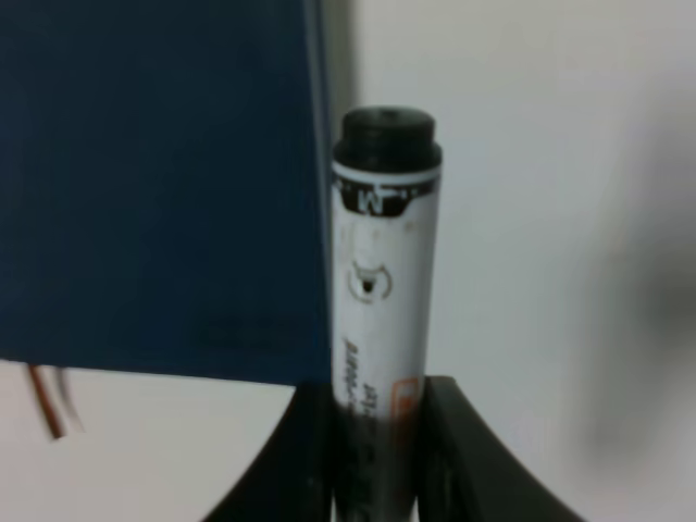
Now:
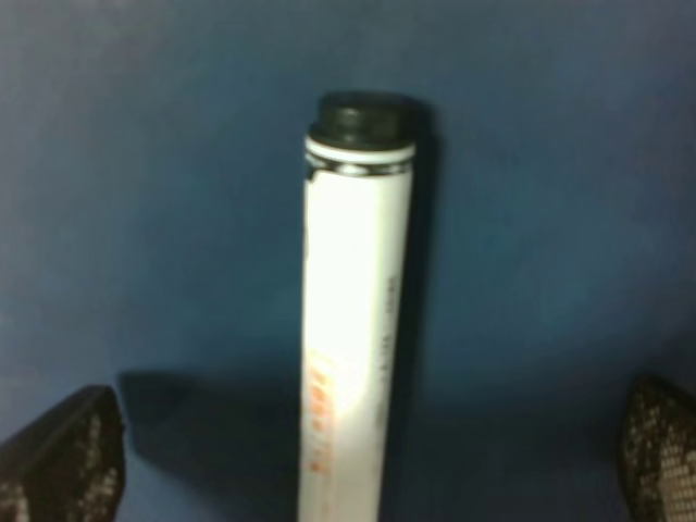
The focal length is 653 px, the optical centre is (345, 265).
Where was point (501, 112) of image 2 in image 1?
out of view
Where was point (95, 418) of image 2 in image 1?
on the gripper
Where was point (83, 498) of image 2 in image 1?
on the gripper
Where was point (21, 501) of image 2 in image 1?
on the gripper
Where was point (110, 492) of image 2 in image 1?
on the gripper
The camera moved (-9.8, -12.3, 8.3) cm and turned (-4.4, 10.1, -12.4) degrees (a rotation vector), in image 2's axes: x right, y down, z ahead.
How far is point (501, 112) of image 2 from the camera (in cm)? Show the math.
In image 1: out of view, so can't triangulate
Estimated depth ≈ 9.9 cm
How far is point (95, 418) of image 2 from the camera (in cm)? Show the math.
In image 1: it moves with the camera, so can't triangulate
Estimated depth ≈ 10.7 cm
